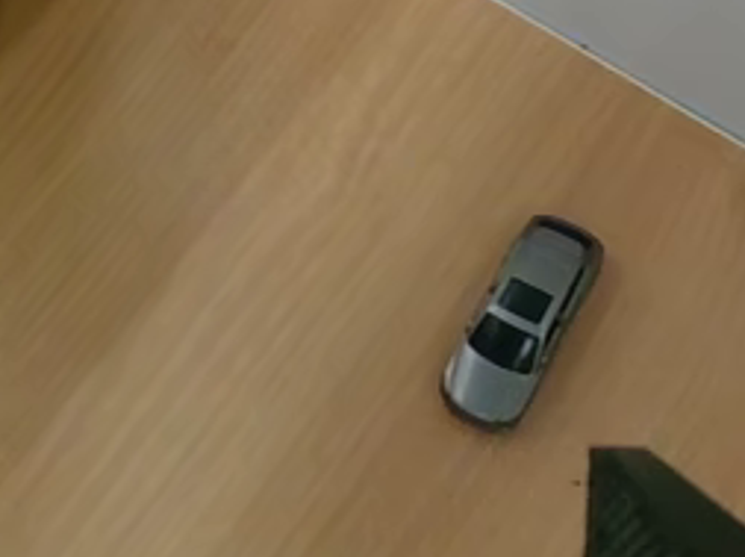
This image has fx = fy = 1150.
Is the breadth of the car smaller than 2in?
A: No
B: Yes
B
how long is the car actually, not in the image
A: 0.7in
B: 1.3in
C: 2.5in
C
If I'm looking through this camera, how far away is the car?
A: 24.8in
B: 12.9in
B
